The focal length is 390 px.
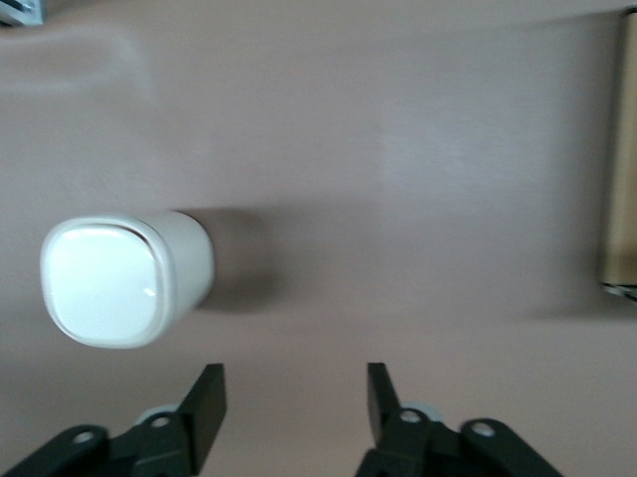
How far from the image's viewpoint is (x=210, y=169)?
48.6 cm

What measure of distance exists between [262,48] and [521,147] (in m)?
0.327

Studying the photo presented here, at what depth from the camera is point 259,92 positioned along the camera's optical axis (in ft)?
1.529

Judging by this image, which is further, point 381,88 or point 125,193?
point 125,193

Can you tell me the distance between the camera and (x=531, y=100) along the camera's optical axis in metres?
0.434

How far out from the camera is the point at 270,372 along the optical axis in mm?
514

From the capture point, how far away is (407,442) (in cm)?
9.3

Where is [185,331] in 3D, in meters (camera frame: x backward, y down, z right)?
(-0.520, 0.126, -0.187)

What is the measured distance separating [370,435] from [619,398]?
312 millimetres

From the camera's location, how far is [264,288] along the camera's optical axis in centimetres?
50.0

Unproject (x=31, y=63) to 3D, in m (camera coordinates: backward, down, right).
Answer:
(-0.491, -0.228, -0.377)

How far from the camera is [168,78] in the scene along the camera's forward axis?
0.475 m

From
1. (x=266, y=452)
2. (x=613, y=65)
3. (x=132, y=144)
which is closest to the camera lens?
(x=613, y=65)

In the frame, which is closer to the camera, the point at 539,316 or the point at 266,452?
the point at 539,316

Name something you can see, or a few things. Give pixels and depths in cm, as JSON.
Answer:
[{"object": "trash can", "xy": [123, 280], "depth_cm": 36.2}]

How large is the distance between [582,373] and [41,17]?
31.93 inches

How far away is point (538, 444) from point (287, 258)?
0.403 m

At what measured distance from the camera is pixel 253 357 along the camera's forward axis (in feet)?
1.686
